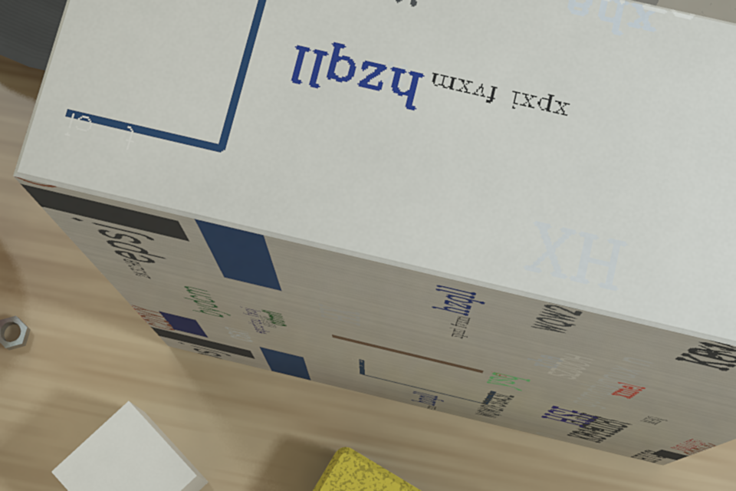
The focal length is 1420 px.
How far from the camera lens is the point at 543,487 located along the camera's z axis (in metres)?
0.458

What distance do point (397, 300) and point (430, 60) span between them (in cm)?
5.3

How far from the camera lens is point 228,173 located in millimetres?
265

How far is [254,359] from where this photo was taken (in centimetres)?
44.7

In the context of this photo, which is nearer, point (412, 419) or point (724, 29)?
point (724, 29)

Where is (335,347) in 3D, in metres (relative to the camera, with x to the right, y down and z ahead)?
(-0.009, 0.027, 0.379)

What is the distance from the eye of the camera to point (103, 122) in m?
0.268

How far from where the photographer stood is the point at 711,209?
0.864 ft

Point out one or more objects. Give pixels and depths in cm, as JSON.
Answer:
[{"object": "nut", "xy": [22, 337], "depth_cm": 46.4}]

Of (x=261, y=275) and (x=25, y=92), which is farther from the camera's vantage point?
(x=25, y=92)

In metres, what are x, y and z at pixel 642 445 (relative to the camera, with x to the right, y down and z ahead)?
(0.082, 0.060, 0.423)

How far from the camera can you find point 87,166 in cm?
26.6

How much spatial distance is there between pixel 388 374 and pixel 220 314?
0.060 metres

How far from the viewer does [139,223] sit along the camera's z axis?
28.1 cm

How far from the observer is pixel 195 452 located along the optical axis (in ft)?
1.511

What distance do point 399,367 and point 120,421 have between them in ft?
0.320

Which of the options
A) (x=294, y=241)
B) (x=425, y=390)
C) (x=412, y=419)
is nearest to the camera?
(x=294, y=241)

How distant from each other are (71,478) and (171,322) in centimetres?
6.1
